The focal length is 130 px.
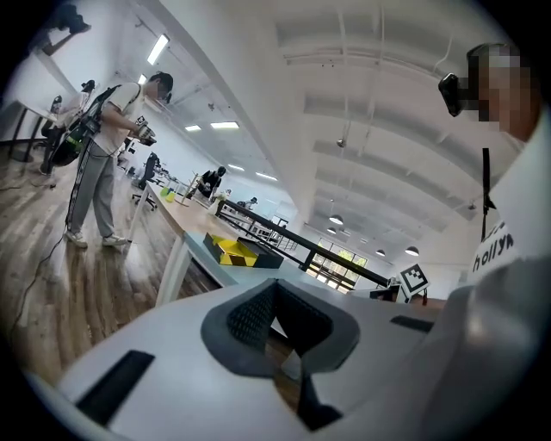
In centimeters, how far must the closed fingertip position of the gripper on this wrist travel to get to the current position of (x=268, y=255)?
57.8

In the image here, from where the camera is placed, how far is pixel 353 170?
354.1 cm

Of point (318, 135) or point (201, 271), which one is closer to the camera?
point (201, 271)

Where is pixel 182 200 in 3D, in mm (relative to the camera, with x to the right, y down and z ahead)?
(-903, -172, 1102)

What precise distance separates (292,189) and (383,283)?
3371 mm

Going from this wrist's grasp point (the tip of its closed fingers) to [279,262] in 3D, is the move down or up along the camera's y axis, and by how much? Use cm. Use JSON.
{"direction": "down", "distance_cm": 21.9}

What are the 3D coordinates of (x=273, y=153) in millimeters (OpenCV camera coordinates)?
(-31, -1243, 2357)

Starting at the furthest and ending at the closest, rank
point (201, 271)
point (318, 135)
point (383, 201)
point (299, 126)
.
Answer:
1. point (383, 201)
2. point (318, 135)
3. point (299, 126)
4. point (201, 271)

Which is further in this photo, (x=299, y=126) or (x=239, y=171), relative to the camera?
(x=239, y=171)

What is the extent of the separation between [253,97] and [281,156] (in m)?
1.37

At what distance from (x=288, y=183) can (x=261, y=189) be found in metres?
2.33

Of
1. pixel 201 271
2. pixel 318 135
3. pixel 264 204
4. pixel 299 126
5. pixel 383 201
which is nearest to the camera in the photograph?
pixel 201 271

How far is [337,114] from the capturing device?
204.9 cm

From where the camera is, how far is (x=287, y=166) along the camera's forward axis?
3.04m

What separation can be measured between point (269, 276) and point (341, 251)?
19.835 feet

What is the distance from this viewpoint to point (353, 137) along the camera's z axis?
252.8cm

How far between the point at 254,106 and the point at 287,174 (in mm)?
1893

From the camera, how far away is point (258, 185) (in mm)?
5652

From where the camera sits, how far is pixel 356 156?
304.8 centimetres

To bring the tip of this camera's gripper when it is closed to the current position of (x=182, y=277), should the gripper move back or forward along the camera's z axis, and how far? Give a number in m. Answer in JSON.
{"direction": "forward", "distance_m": 0.469}

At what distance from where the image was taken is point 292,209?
17.185 ft

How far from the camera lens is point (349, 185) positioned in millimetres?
4100

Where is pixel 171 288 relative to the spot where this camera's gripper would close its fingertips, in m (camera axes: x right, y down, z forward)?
(-0.574, 0.332, 0.439)

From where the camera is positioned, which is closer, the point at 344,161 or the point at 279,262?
the point at 279,262

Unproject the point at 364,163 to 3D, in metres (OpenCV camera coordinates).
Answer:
(2.478, -1.517, 3.020)

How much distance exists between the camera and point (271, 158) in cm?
247.2

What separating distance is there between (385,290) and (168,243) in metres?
2.33
